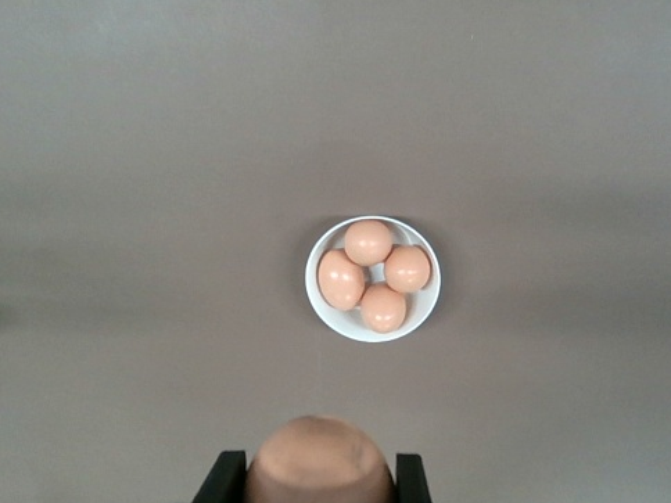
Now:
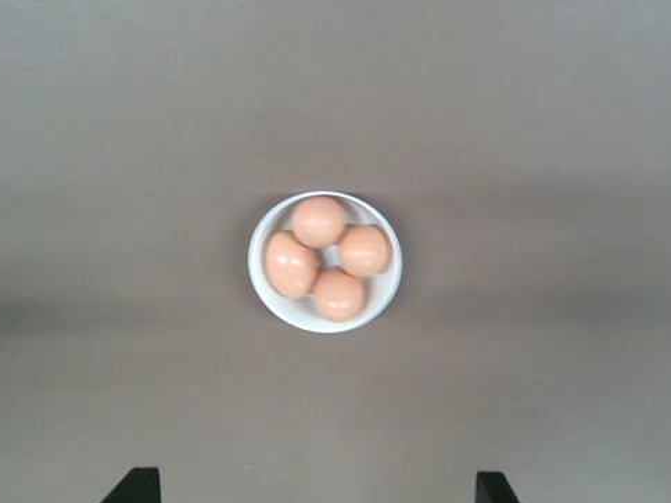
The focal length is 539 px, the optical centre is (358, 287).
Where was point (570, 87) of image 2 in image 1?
[603, 124]
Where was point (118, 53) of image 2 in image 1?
[198, 92]
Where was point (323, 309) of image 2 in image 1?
[369, 321]
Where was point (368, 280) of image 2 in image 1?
[410, 295]
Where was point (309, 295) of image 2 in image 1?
[357, 308]
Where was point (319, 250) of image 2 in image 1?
[367, 267]
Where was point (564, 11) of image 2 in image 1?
[599, 55]
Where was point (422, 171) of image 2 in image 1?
[463, 197]
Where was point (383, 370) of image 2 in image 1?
[422, 378]
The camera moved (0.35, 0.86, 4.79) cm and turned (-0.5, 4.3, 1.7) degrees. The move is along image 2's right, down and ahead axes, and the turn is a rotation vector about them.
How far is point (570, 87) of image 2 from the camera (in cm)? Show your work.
In image 1: (603, 124)
Lens distortion: small
Corrected for the turn = (603, 124) rotated by (0.5, -4.3, -1.7) degrees = (551, 117)
Parallax in y = 117 - 87 = 30 px
Pixels from centre = 117 - 287 = -170 px
Depth = (focal length * move down - pixels from centre * move ahead) / parallax = (539 * 0.86 - (-170) * 4.79) / 30 = (463.54 - (-814.3)) / 30 = 1277.84 / 30 = 42.6 cm
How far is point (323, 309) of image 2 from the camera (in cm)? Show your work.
In image 1: (369, 321)
Lens distortion: small
Corrected for the turn = (369, 321) rotated by (0.5, -4.3, -1.7) degrees = (329, 317)
Parallax in y = 317 - 309 = 8 px, too small to triangulate
Estimated depth: about 43.4 cm
